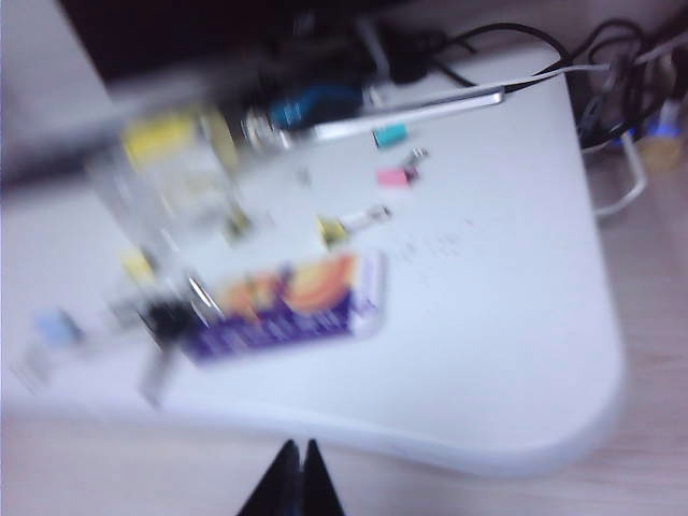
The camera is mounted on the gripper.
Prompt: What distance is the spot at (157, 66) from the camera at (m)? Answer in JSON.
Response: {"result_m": 0.541}

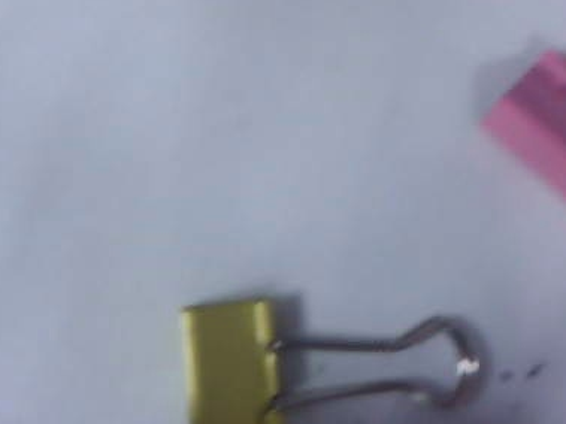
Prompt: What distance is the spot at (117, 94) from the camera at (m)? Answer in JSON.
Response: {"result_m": 0.131}

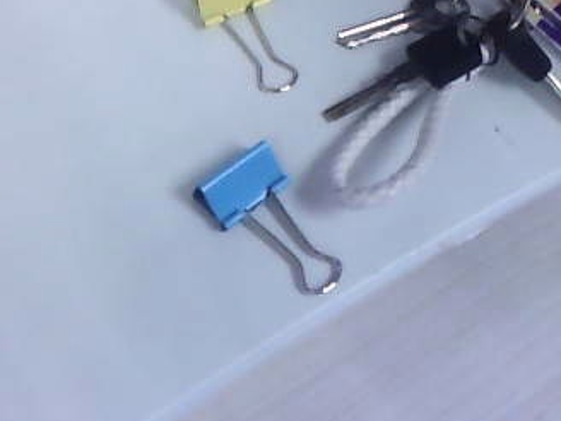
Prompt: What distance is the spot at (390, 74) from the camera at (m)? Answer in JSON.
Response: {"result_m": 0.258}

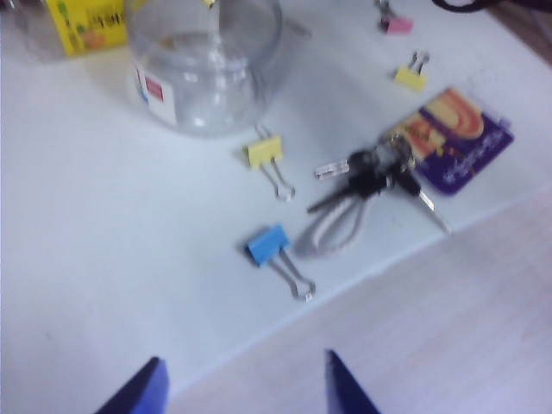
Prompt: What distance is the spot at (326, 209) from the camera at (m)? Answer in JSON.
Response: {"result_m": 0.266}

